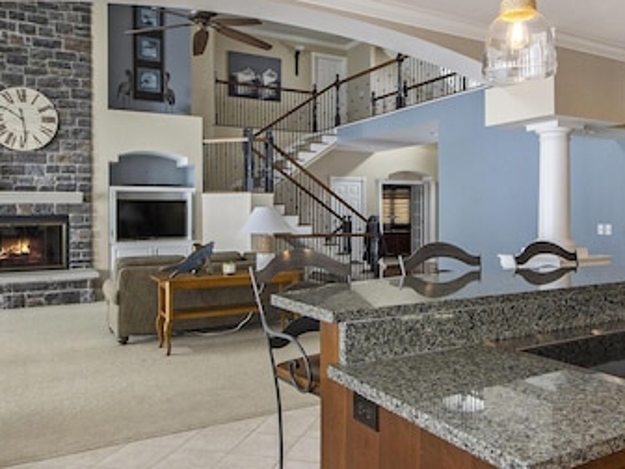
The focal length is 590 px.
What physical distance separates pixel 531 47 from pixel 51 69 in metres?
7.81

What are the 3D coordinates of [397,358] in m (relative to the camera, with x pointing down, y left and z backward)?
(0.33, -0.23, -1.55)

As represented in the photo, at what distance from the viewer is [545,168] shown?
4843 millimetres

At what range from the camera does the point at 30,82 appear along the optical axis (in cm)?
824

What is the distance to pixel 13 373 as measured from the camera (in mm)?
4821

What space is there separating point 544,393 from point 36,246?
8.19 m

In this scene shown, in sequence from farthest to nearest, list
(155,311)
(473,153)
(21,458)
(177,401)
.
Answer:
(473,153), (155,311), (177,401), (21,458)

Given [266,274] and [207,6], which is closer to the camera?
[266,274]

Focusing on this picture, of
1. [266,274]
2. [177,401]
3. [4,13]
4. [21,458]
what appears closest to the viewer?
[266,274]

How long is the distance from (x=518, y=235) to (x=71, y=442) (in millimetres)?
4639

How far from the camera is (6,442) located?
342cm

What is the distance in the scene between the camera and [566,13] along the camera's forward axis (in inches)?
152

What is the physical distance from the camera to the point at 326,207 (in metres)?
9.85

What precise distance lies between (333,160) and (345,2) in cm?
694

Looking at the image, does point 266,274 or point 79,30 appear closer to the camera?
point 266,274

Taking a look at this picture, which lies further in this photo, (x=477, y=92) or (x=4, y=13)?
(x=4, y=13)

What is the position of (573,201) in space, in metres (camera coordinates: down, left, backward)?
(-0.35, -2.83, -6.15)

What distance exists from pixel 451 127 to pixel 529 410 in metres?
6.31

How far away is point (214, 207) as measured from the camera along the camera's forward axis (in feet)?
30.0

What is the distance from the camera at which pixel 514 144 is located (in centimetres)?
620

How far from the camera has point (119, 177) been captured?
29.7 feet

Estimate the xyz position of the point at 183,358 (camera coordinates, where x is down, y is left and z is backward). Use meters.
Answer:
(1.04, 1.07, -5.13)

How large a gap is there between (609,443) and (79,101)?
28.4ft
